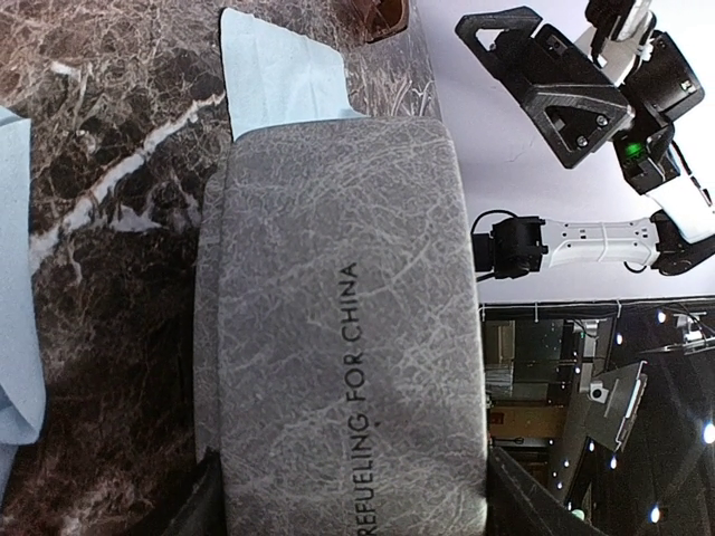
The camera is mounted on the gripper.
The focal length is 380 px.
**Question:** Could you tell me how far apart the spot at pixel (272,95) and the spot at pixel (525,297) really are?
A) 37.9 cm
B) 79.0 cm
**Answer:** B

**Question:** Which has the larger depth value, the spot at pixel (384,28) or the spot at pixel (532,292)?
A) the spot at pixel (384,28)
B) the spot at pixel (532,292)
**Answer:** B

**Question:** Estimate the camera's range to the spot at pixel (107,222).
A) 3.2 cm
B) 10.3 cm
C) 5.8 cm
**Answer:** B

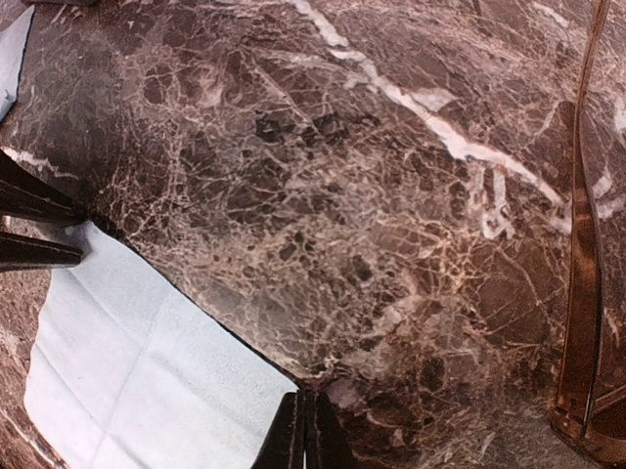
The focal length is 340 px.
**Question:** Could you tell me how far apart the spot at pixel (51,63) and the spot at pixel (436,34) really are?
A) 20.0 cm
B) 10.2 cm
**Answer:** A

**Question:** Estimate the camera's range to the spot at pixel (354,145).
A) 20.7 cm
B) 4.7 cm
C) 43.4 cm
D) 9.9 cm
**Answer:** D

